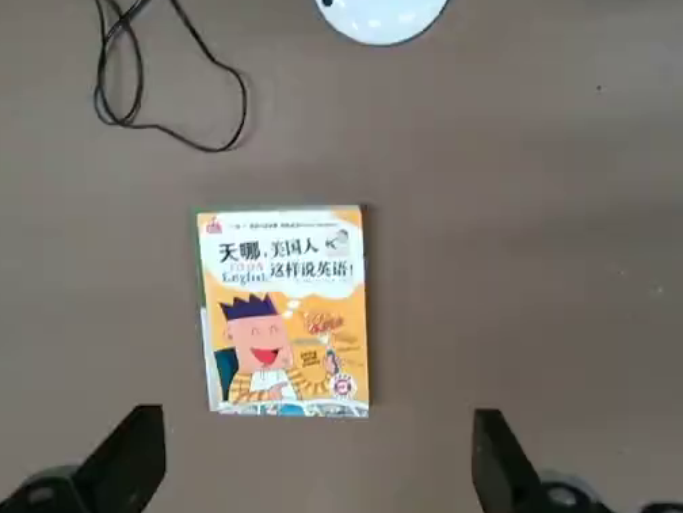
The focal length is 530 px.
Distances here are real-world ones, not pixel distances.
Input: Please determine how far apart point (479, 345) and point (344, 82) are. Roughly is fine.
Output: Roughly 32 cm.
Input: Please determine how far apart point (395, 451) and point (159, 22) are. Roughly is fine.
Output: Roughly 54 cm.
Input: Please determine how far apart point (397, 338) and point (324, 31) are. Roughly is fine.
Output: Roughly 33 cm.
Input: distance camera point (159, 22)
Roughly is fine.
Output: Roughly 54 cm.
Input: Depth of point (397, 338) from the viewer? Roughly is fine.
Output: Roughly 59 cm.
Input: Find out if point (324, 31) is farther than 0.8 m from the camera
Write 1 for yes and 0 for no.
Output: 0
